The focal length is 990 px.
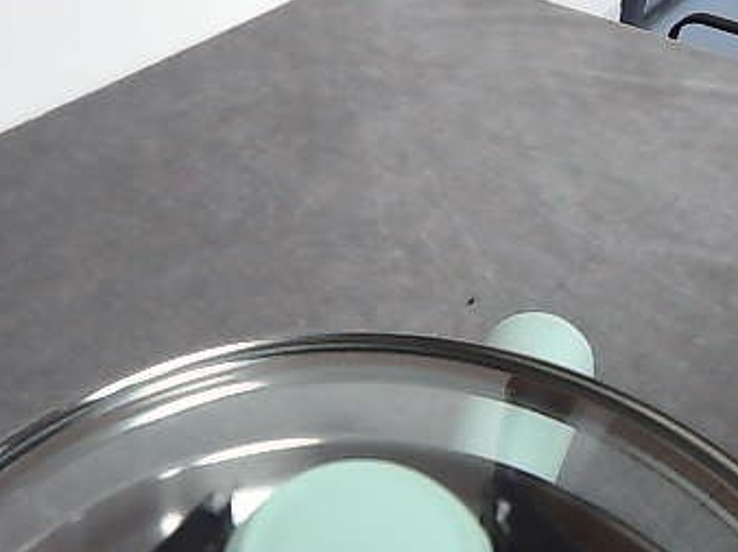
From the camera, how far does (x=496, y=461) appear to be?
0.17 meters

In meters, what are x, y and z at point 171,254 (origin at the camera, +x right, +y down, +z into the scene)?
(-0.099, -0.011, 0.496)

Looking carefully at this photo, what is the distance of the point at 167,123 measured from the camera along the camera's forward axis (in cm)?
59.7

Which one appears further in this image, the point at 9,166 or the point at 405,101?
the point at 405,101

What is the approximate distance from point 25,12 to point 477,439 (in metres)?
0.47

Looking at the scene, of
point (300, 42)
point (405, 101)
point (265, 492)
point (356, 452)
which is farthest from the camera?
point (300, 42)

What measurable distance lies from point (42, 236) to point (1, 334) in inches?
2.98

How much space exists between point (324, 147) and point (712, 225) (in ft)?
0.74

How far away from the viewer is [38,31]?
56.8 cm

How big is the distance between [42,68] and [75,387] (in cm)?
24.6

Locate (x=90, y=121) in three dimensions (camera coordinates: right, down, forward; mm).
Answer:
(-166, -93, 592)

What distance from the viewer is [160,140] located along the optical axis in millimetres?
582

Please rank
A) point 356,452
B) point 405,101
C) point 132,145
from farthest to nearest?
point 405,101 → point 132,145 → point 356,452

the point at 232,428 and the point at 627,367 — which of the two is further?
the point at 627,367

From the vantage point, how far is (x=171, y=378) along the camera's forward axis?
0.571 feet

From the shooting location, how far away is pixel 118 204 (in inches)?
20.76

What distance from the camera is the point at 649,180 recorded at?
58.7cm

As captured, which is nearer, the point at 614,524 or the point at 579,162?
the point at 614,524

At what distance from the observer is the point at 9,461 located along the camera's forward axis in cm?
16.0

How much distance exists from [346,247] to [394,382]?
1.106ft

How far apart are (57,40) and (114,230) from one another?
0.15 meters

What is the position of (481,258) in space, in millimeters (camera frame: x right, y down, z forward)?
(58, -9, 514)

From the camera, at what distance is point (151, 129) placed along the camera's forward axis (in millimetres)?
591
